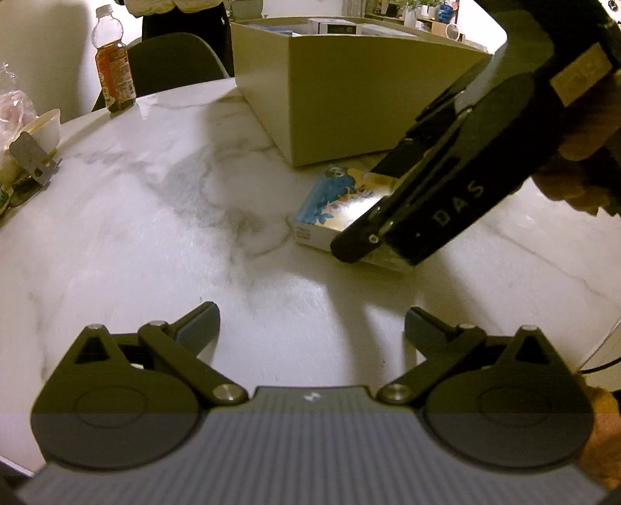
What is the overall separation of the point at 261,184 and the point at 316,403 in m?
0.192

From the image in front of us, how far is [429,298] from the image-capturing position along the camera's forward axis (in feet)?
0.510

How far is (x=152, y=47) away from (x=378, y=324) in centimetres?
93.5

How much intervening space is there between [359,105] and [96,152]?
0.328 meters

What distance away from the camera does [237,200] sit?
212 millimetres

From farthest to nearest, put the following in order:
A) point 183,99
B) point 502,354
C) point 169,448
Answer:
point 183,99, point 502,354, point 169,448

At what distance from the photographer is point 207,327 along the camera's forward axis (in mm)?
119

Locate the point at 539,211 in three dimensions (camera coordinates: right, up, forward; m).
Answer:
(0.217, 0.028, 0.214)

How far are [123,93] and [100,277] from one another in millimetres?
373

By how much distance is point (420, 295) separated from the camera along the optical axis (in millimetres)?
157

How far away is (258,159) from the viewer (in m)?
0.251

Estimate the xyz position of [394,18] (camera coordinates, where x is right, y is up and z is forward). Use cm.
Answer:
(113.6, 307.9, 300.1)

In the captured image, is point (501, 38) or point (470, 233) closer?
point (470, 233)

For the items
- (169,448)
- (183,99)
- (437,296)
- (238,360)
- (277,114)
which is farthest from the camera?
(183,99)

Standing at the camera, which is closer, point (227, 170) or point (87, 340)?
point (87, 340)

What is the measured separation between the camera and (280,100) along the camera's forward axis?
206 mm

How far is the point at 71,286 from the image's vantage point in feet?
0.502

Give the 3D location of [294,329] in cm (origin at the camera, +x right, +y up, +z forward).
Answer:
(-0.9, -4.5, 14.4)

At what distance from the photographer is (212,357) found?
0.132 m

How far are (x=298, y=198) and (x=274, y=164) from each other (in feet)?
0.175

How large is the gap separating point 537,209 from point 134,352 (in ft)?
1.031

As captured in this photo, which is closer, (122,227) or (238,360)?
(238,360)

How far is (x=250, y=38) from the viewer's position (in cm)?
23.1
